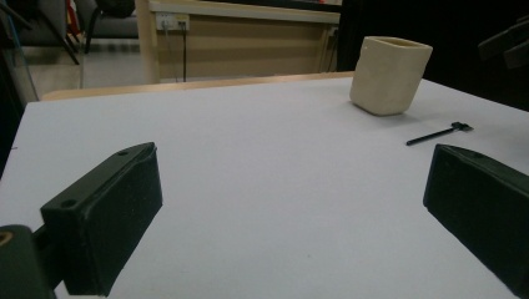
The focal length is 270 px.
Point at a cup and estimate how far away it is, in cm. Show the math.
Position in the image: (393, 57)
Opposite edges: (356, 67), (418, 84)
Apparent span = sqrt((418 - 356)^2 + (84 - 67)^2) = 64 px
Actual span: about 9.8 cm
Distance from the camera = focal length * actual span / apparent span = 270 * 9.8 / 64 = 41.3 cm
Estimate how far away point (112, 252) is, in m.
0.067
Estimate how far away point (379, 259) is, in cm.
19.7
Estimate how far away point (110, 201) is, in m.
0.065
